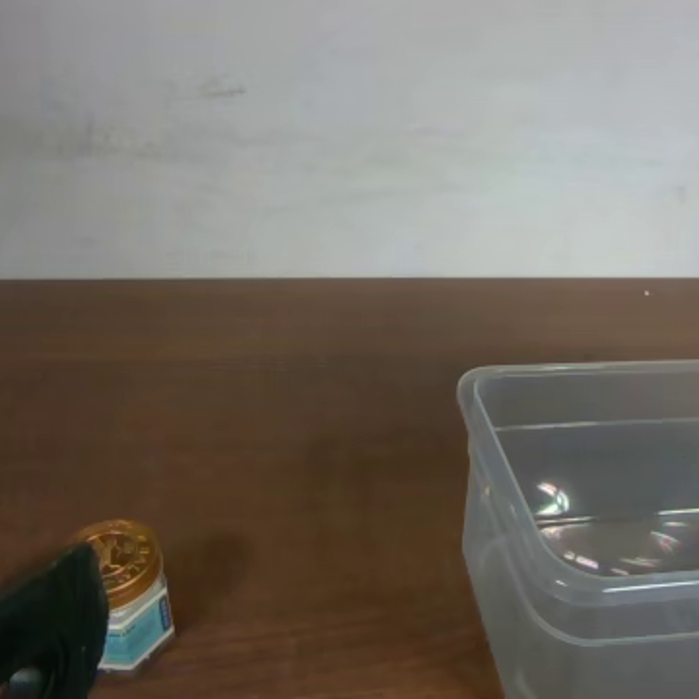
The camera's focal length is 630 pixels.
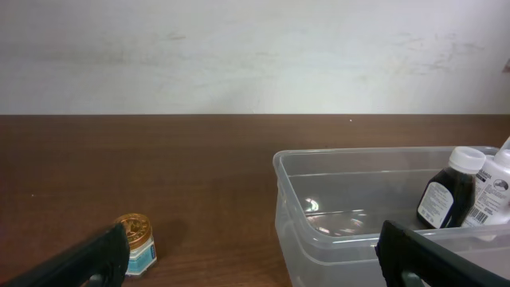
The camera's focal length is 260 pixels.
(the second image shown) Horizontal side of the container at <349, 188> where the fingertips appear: left
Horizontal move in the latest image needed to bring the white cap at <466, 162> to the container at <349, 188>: left.
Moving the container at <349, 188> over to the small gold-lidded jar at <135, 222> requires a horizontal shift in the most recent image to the left.
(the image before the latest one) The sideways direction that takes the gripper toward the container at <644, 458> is right.
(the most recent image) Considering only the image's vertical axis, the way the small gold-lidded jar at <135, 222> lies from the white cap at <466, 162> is down.
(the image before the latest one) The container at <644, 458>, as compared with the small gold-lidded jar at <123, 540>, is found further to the right in the image.
